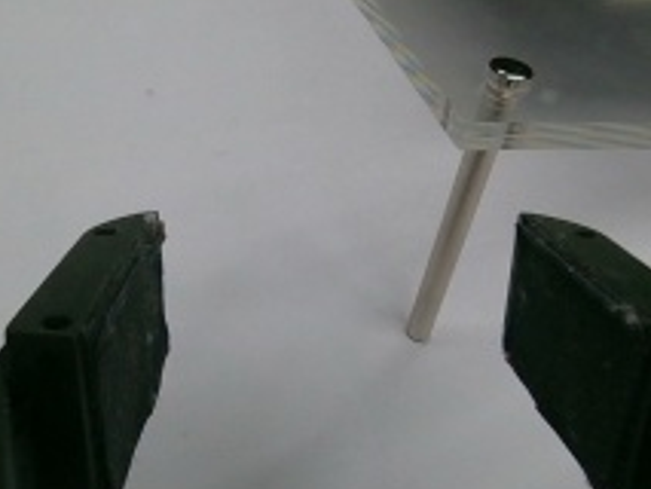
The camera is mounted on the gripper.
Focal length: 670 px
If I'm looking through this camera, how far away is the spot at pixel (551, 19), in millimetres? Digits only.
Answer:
149
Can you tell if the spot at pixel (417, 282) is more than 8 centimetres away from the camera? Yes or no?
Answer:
yes
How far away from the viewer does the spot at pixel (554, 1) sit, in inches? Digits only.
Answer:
6.1
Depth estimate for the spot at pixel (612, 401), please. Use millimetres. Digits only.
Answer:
79
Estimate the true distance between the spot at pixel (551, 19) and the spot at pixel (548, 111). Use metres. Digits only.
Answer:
0.038
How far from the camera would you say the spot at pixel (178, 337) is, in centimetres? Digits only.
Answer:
15.0
